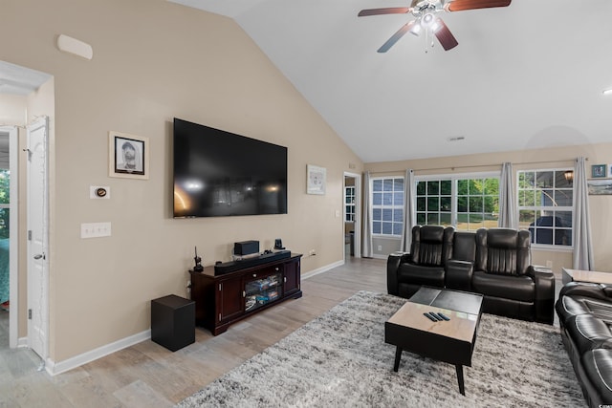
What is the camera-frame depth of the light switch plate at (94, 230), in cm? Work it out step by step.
Edges: (80, 231), (111, 229)
Actual size across the view ≈ 26.8 cm
Apparent size = √((111 - 80)² + (231 - 229)²) = 31 px
Focal length ≈ 290 px
Distance = focal length × actual size / apparent size = 290 × 26.8 / 31 = 250.7 cm
